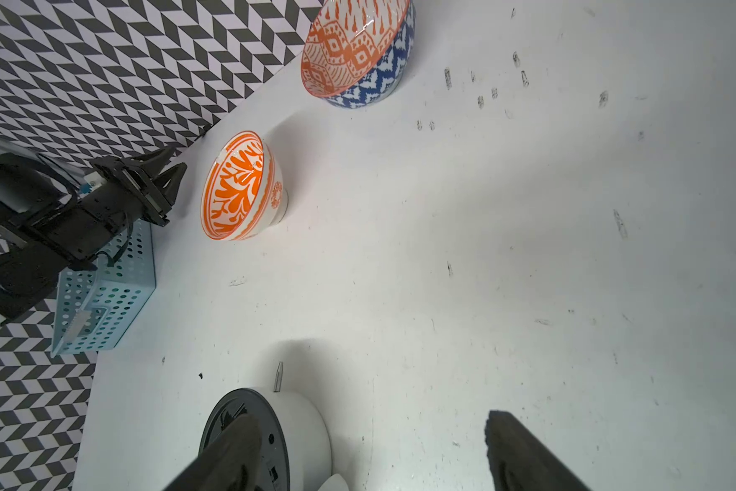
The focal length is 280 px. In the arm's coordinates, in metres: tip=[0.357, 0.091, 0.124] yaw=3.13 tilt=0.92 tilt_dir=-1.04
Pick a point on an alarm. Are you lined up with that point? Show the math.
Alarm: pixel (294, 435)
Going straight down, the gripper lands at: (457, 390)
Offset right in the picture ~ -0.105 m
Offset up in the picture ~ -0.032 m
Picture right, in the arm's axes = (cos(yaw), sin(yaw)) = (cos(3.13), sin(3.13)) = (-1.000, 0.012)
Picture up, in the arm's axes = (-sin(yaw), cos(yaw)) = (-0.012, -1.000)
Move = offset right * picture right + offset up * picture up = -0.105 * (-1.000, 0.012) + (-0.032) * (-0.012, -1.000) = (0.105, 0.031) m
Goal = tip + move = (0.357, 0.091) + (0.105, 0.031) = (0.462, 0.122) m
Distance to move = sqrt(0.105**2 + 0.031**2) = 0.109 m
Lined up (within 0.02 m)? 0.109 >= 0.02, so no
